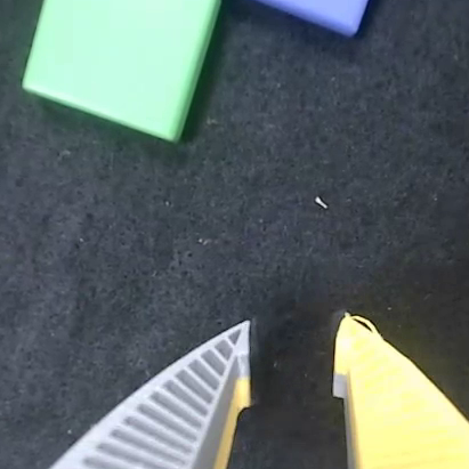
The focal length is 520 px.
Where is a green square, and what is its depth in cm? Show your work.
Location: (121, 55)
Endpoints: (39, 19), (201, 69)
Apparent size = √((201 − 39)² + (69 − 19)²) = 170 px
Real size ≈ 3.7 cm
Distance from the camera = focal length × real size ÷ apparent size = 520 × 3.7 ÷ 170 = 11.3 cm
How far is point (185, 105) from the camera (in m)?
0.122
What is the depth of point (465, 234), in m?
0.136
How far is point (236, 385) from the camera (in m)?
0.114
